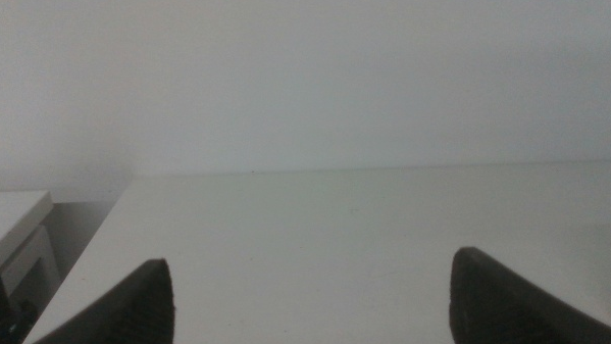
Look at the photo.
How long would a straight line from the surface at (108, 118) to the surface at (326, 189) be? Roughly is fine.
They're about 31 cm apart.
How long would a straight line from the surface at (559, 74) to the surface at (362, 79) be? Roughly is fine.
They're about 26 cm apart.
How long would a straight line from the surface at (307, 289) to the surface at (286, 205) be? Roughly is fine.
They're about 17 cm apart.
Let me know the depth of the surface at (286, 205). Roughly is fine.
It's roughly 58 cm from the lens.
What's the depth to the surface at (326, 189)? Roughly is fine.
It's about 62 cm away.
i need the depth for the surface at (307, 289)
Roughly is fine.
Maybe 43 cm.
